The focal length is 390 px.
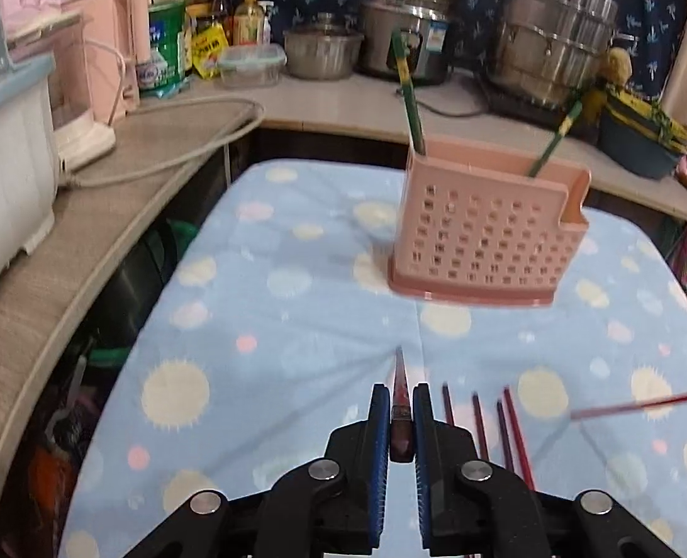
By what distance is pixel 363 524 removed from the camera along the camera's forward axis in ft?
0.201

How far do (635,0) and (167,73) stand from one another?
50.21 inches

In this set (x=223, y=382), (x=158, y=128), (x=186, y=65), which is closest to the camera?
(x=223, y=382)

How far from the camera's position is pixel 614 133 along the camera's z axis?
2.141 feet

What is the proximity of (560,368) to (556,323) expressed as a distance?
6.1 cm

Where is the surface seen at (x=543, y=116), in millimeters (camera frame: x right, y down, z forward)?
(430, -369, 718)

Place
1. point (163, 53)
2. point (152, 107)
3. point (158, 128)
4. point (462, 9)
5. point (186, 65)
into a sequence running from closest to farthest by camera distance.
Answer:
point (158, 128) → point (152, 107) → point (163, 53) → point (186, 65) → point (462, 9)

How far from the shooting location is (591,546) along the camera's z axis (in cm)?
4.2

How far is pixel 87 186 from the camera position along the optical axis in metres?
0.390

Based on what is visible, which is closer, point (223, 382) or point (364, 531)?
point (364, 531)

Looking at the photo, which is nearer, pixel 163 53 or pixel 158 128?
pixel 158 128

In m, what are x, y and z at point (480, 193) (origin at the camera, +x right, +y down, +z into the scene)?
(0.110, -0.071, 0.297)

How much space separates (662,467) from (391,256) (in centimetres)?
36.2

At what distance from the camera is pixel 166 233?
25.06 inches

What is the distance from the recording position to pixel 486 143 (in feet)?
2.048

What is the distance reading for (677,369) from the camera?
1.021 feet

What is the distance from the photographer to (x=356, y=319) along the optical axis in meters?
0.356

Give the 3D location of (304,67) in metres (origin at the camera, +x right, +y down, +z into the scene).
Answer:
(-0.103, -0.475, 0.780)

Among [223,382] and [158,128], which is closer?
[223,382]

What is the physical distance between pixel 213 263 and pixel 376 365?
20.8cm

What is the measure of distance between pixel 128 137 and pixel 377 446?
58.9 centimetres

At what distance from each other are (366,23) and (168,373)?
851 mm

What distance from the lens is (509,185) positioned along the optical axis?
0.945 ft
